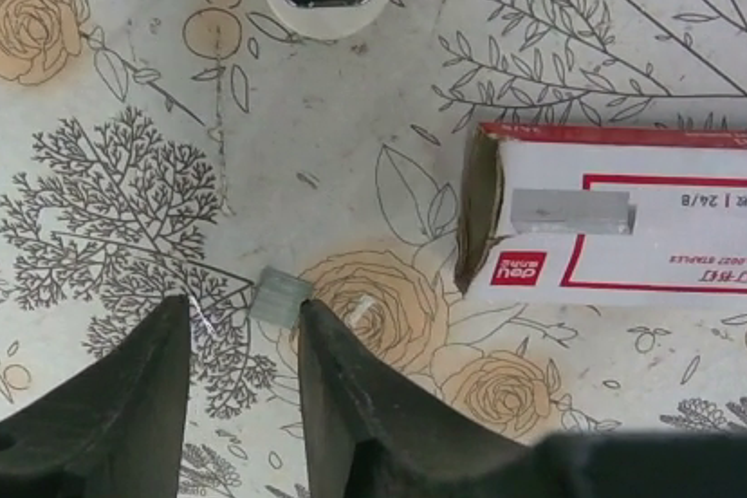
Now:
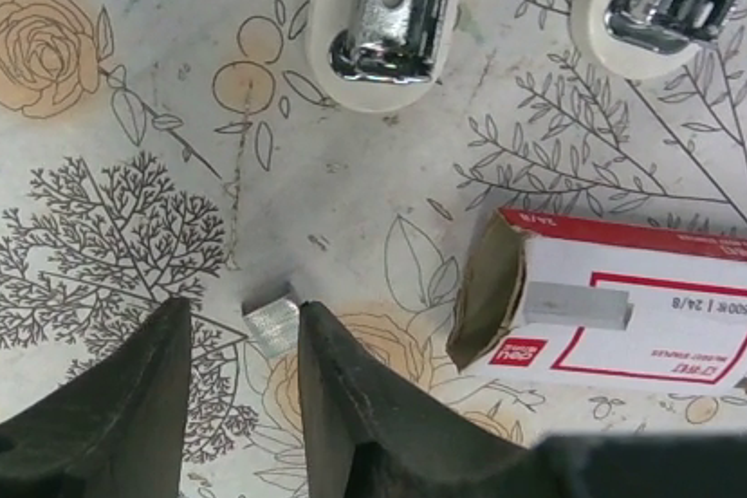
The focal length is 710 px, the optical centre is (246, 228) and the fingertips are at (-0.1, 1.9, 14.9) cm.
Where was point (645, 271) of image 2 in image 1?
[644, 169]
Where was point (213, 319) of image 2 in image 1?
[217, 267]
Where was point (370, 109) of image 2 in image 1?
[330, 36]
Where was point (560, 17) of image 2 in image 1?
out of view
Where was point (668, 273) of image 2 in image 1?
[672, 169]
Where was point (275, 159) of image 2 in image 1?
[252, 100]
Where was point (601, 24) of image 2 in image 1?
out of view
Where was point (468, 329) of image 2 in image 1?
[470, 255]
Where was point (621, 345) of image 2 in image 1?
[632, 252]
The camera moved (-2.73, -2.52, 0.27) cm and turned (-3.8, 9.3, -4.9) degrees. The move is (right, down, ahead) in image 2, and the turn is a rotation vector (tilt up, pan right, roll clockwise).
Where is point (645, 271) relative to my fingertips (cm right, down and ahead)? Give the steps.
Match in image 1: (644, 169)
Lens distortion: small
With the camera's turn undone = (644, 169) rotated by (3.8, -9.3, 4.9) degrees = (511, 155)
Shift in x = 511 - 645 = -134 px
Pixels from centre = 511 - 246 = 265 px
Depth = (focal length * move right - pixels from centre * move ahead) / shift = (710 * (-2.73) - 265 * 0.27) / (-134) = (-1938.3 - 71.55) / (-134) = -2009.85 / (-134) = 15.0 cm
Right of the camera = (x - centre x) * depth / focal length = (645 - 246) * 15.0 / 710 = 8.4 cm
Down from the camera = (y - centre y) * depth / focal length = (271 - 228) * 15.0 / 710 = 0.9 cm
Offset = (right, down, depth) - fingertips = (8.4, 0.9, 15.0) - (-0.1, 1.9, 14.9) = (8.5, -1.0, 0.1) cm
If I closed now, would that point be between the fingertips? no
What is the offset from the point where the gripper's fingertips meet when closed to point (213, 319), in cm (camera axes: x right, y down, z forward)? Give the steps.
Match in image 1: (217, 267)
Lens distortion: small
With the camera's turn undone = (217, 267) rotated by (3.8, -9.3, 4.9) degrees = (99, 212)
Shift in x = 99 - 213 = -114 px
Pixels from centre = 99 - 246 = -147 px
Depth = (focal length * move right - pixels from centre * move ahead) / shift = (710 * (-2.73) - (-147) * 0.27) / (-114) = (-1938.3 - (-39.69)) / (-114) = -1898.61 / (-114) = 16.7 cm
Right of the camera = (x - centre x) * depth / focal length = (213 - 246) * 16.7 / 710 = -0.8 cm
Down from the camera = (y - centre y) * depth / focal length = (319 - 228) * 16.7 / 710 = 2.1 cm
Offset = (right, down, depth) - fingertips = (-0.8, 2.1, 16.7) - (-0.1, 1.9, 14.9) = (-0.7, 0.2, 1.8) cm
If I closed now, would that point be between the fingertips? maybe
